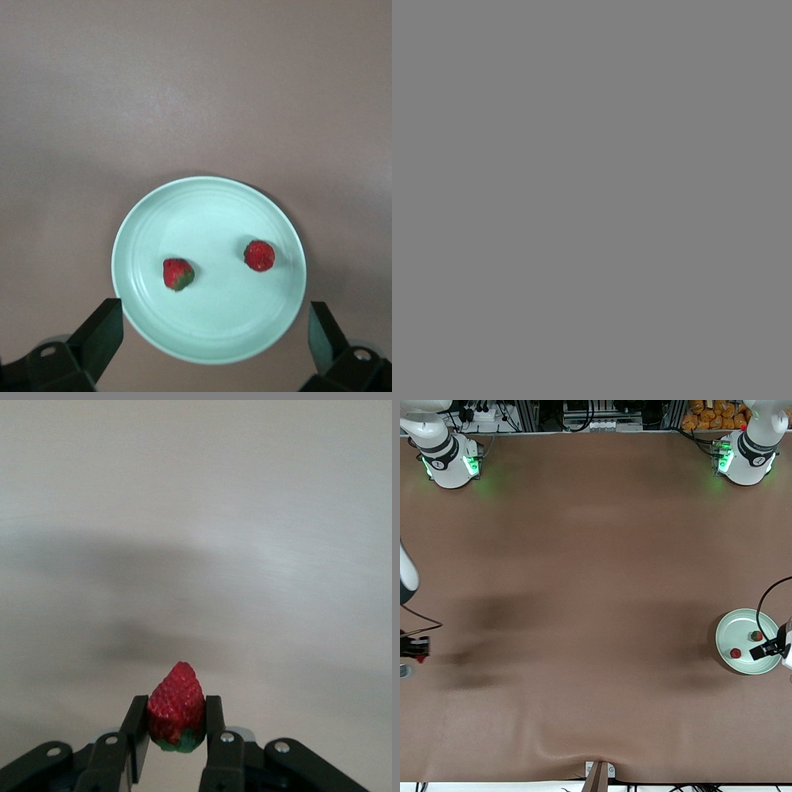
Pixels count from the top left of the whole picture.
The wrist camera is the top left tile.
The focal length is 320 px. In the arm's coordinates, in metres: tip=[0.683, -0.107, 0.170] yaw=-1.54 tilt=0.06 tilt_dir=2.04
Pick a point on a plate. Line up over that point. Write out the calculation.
Plate: at (217, 327)
Where the gripper would land: (235, 239)
Gap right in the image ≈ -0.023 m
Gap up in the image ≈ -0.099 m
Image right, in the arm's axes = (cos(yaw), sin(yaw)) = (cos(-1.54), sin(-1.54)) = (0.031, -1.000)
Image up, in the arm's axes = (-sin(yaw), cos(yaw)) = (1.000, 0.031)
Move = gap right * image right + gap up * image up = -0.023 * (0.031, -1.000) + (-0.099) * (1.000, 0.031) = (-0.100, 0.020) m
New position = tip + move = (0.683, -0.107) + (-0.100, 0.020) = (0.583, -0.087) m
Length of the move = sqrt((-0.100)^2 + 0.020^2) = 0.102 m
Lined up before moving (within 0.02 m)? 0.102 >= 0.02, so no
